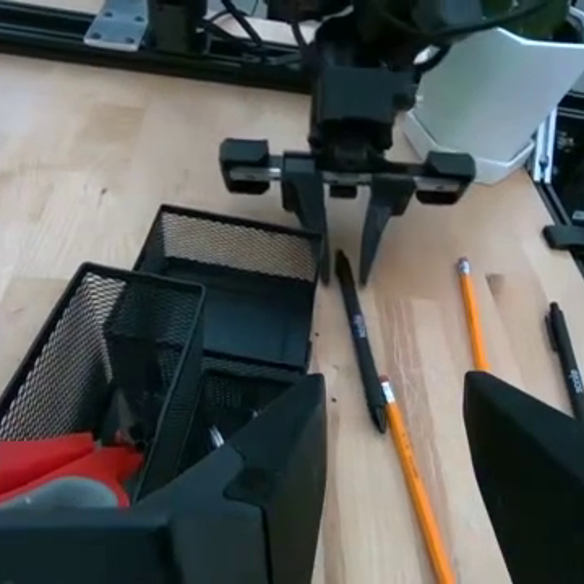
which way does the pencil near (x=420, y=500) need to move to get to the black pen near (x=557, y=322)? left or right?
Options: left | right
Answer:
right
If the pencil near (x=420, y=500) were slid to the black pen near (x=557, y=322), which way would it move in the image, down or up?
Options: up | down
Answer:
up
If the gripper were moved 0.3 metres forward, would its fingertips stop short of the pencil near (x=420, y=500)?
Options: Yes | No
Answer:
No
